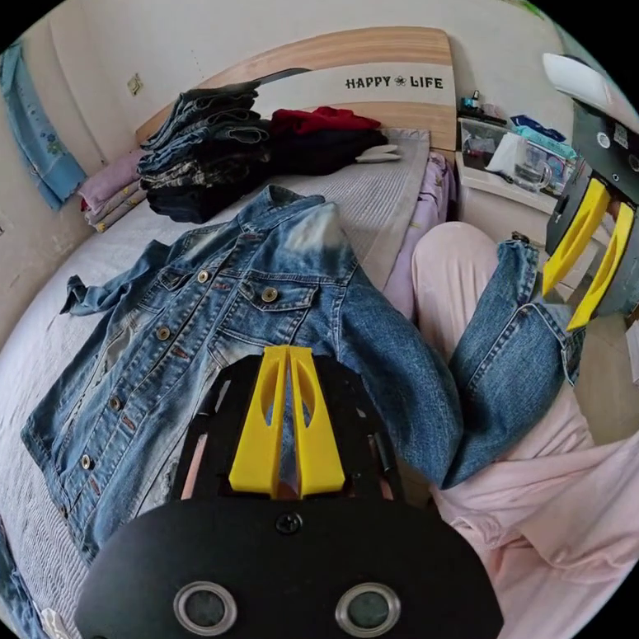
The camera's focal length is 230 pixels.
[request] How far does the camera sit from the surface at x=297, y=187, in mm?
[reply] 657 mm
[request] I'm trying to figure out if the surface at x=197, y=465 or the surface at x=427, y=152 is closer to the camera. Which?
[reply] the surface at x=197, y=465
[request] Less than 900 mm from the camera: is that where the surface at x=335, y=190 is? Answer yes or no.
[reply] yes
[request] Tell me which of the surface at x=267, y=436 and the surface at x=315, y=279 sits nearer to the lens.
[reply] the surface at x=267, y=436
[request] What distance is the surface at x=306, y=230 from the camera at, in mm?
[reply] 350 mm
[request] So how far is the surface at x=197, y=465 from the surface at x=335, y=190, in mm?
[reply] 668 mm
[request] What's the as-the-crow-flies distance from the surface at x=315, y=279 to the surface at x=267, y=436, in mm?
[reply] 252 mm
